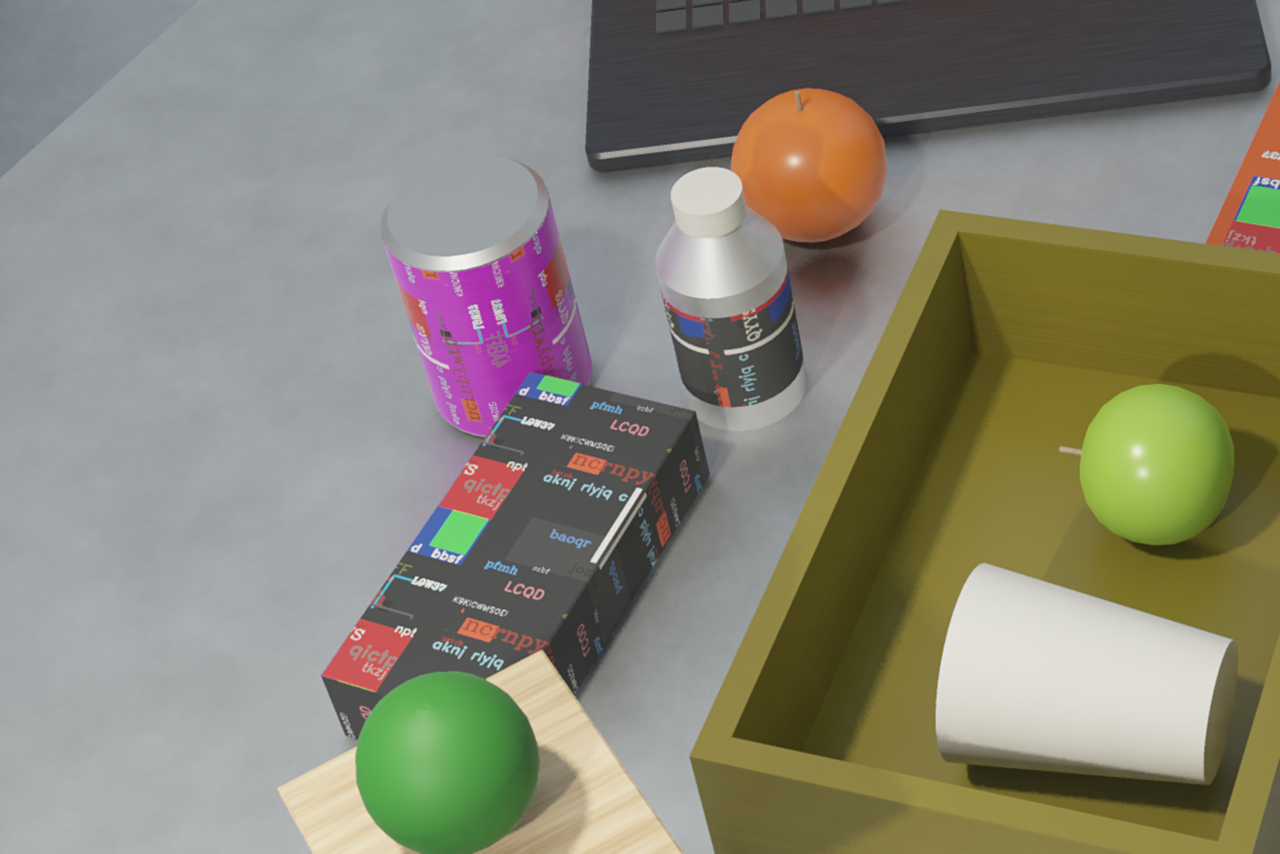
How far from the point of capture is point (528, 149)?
52.56 inches

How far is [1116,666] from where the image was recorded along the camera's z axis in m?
0.957

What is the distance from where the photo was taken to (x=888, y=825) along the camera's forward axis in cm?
93.9

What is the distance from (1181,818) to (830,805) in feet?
0.461

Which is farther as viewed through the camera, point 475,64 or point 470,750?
point 475,64

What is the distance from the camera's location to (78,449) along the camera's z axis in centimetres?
123.7

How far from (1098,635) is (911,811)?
9.9cm

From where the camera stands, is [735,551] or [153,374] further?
[153,374]

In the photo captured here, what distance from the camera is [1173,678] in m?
0.951

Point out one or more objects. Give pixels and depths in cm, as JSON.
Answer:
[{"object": "can", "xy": [483, 284], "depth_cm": 112.3}, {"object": "cup", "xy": [1080, 685], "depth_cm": 95.8}]

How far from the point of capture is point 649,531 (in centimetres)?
111.2

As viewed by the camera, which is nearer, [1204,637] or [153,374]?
[1204,637]

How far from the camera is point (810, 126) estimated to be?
1206 mm

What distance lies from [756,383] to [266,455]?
23.1 centimetres

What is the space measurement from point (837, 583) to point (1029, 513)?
105 mm

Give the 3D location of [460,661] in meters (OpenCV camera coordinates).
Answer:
(-0.071, 0.093, 1.051)

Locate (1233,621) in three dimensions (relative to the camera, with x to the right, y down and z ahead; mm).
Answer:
(234, 77, 1047)

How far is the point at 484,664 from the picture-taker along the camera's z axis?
1048 millimetres
